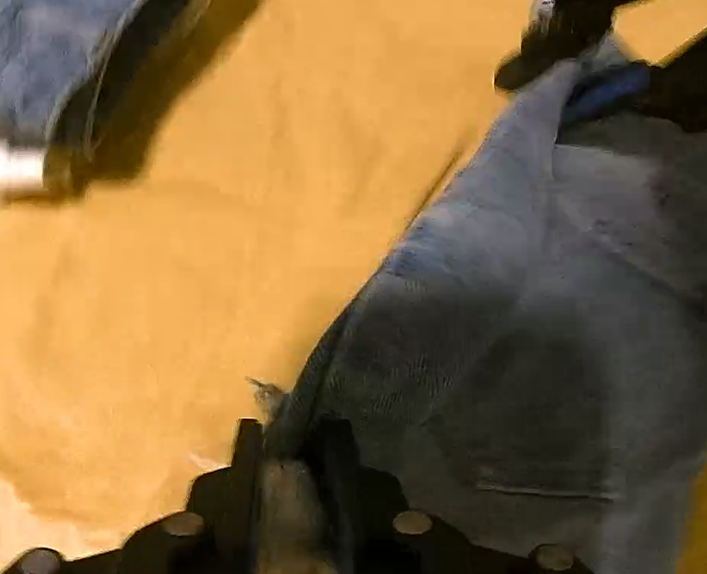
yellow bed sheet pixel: (11,364)
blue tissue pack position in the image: not in the image
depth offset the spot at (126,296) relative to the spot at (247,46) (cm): -6.7
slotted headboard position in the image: slotted headboard not visible
